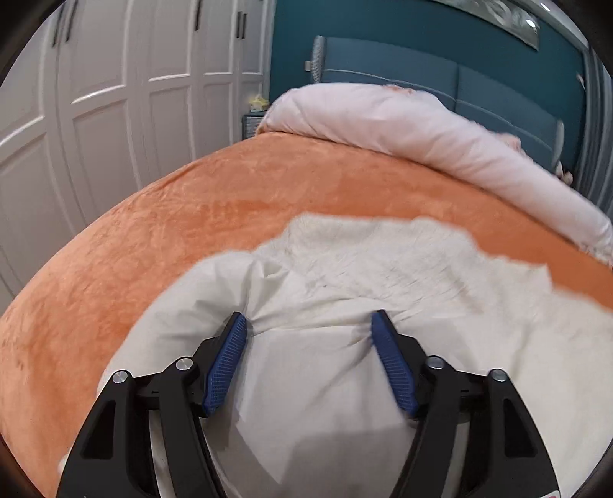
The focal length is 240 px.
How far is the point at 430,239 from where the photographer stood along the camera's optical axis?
14.3cm

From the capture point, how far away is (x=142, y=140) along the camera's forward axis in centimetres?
79.8

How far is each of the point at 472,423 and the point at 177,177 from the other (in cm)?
53.9

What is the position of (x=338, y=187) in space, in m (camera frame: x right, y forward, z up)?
(0.056, 0.433, 0.131)

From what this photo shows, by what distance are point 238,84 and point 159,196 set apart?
4.709 ft

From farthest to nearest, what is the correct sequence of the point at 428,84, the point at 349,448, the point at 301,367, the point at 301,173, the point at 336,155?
the point at 428,84 > the point at 336,155 > the point at 301,173 > the point at 301,367 > the point at 349,448

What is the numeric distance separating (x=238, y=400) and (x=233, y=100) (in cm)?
171.7

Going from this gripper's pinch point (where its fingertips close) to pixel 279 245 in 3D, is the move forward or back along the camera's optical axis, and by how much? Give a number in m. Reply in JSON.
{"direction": "forward", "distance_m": 0.036}

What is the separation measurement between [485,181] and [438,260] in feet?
2.174

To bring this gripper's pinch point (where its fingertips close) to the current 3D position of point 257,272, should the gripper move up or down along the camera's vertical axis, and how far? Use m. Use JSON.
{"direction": "up", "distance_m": 0.026}

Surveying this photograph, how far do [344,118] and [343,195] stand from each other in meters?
0.417

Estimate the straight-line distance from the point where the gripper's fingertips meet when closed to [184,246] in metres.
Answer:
0.209

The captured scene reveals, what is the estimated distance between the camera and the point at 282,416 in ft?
0.267

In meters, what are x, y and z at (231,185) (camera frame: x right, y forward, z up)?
(-0.138, 0.400, 0.129)

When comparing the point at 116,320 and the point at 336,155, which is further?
the point at 336,155

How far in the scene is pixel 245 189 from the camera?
39.2 cm

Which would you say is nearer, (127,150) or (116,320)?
(116,320)

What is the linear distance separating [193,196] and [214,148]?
1.211 metres

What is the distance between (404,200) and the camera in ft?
1.384

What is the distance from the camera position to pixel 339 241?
0.158 m

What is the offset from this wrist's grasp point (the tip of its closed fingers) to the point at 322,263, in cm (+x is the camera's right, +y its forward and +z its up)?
(0.9, 1.5, 3.1)

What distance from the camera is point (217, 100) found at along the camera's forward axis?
116.5cm

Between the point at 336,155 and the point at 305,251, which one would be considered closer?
the point at 305,251

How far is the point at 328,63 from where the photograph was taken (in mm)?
1191

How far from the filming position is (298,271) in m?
0.141

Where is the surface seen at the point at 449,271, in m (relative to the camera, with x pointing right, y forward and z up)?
(0.086, 0.127, -0.009)

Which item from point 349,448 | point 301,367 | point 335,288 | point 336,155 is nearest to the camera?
point 349,448
